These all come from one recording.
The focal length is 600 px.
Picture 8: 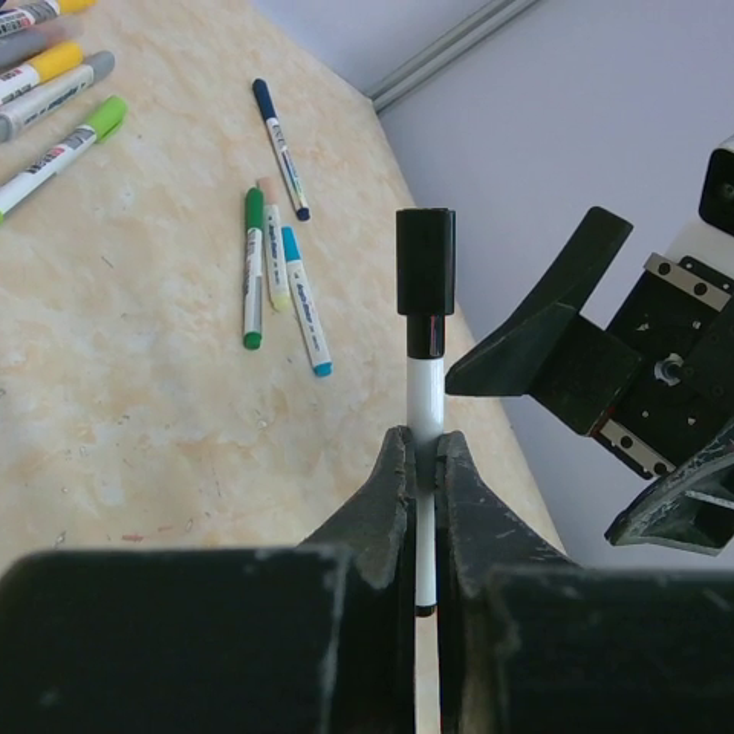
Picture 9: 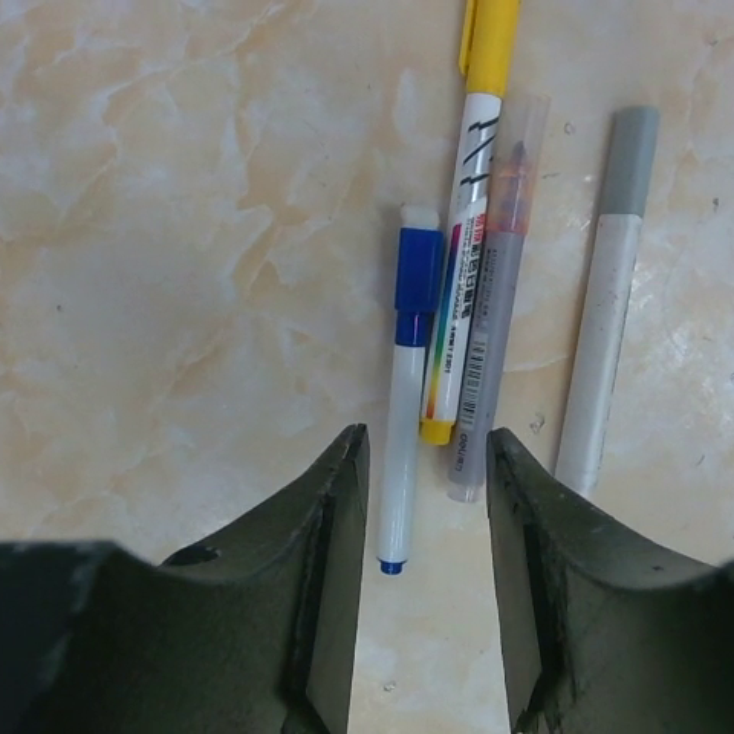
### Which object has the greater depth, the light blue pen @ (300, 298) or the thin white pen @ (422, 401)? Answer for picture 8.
The light blue pen is further.

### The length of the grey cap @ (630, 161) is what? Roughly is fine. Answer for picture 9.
0.03 m, roughly.

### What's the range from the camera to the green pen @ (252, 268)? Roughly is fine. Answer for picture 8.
Somewhere near 0.40 m.

